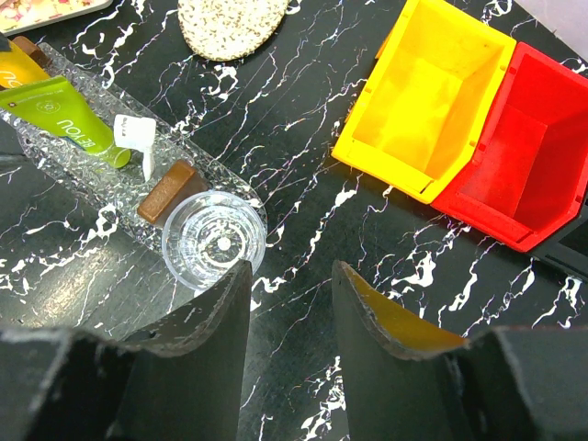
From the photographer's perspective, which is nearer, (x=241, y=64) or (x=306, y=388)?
(x=306, y=388)

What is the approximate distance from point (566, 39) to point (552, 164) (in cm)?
18.5

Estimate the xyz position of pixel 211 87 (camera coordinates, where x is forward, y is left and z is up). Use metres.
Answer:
(0.401, 0.096, 0.153)

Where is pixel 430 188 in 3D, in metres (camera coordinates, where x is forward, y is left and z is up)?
(0.373, -0.138, 0.037)

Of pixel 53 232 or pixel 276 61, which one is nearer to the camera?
pixel 53 232

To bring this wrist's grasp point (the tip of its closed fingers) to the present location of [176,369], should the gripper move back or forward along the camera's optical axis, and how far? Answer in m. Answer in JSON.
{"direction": "back", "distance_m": 0.094}

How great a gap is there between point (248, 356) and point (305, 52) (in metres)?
0.347

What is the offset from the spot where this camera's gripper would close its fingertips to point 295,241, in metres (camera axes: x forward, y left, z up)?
(0.246, 0.001, 0.001)

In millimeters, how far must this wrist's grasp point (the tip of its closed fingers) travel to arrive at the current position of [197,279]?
178

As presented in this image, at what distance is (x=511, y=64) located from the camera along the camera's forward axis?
35.6cm

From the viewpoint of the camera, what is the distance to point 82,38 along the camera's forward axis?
0.390 m

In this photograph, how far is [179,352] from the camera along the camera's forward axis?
2.32 inches

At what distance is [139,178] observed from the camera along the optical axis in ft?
1.199

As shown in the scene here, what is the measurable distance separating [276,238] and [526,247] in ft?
0.892

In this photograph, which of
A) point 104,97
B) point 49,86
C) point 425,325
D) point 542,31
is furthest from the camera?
point 542,31

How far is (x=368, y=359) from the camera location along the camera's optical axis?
0.259 feet

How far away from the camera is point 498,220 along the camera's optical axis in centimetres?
37.8

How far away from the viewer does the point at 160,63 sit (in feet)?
1.302

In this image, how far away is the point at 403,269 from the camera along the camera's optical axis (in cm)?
40.5

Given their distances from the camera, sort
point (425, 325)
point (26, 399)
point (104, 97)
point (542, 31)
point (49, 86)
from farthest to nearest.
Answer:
1. point (542, 31)
2. point (104, 97)
3. point (49, 86)
4. point (425, 325)
5. point (26, 399)

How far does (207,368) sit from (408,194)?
347mm

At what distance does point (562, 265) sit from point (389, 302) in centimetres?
39.8

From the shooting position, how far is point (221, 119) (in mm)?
399

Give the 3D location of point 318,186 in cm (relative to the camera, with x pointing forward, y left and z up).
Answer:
(40.4, -2.3, 4.2)

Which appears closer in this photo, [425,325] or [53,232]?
[425,325]

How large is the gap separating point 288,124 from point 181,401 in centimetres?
37.6

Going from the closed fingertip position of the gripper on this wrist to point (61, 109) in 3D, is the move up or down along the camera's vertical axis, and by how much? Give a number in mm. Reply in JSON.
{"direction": "up", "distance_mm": 99}
